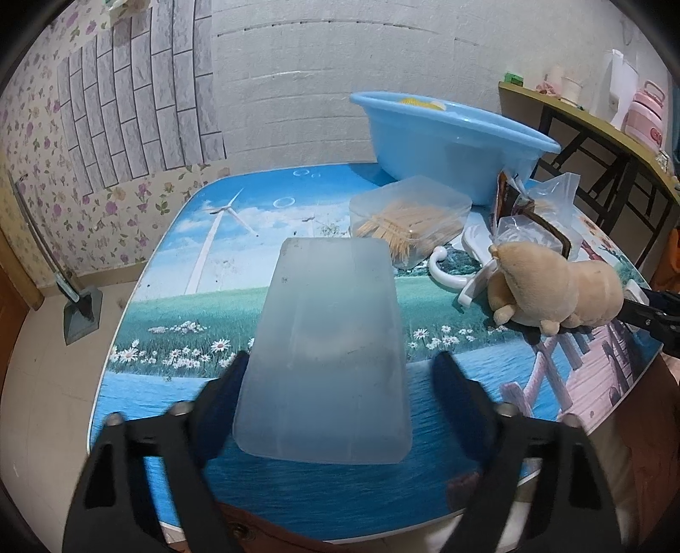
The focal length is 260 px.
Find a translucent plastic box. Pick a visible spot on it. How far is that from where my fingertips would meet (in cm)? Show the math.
Where the fingertips would meet: at (340, 352), depth ≈ 13.1 cm
Translucent plastic box: at (324, 394), depth ≈ 8.5 cm
Forward = object depth − fingertip depth = 8.5 − 13.1 = -4.6 cm
Right of the fingertips ≈ -0.5 cm
Down from the fingertips ≈ 0.3 cm
Total distance = √(forward² + right² + down²) = √((-4.6)² + (-0.5)² + 0.3²) = 4.6 cm
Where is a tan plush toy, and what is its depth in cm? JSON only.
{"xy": [534, 289], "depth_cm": 10.4}
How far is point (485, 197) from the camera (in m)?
0.22
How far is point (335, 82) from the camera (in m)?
0.56
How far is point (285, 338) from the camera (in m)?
0.10
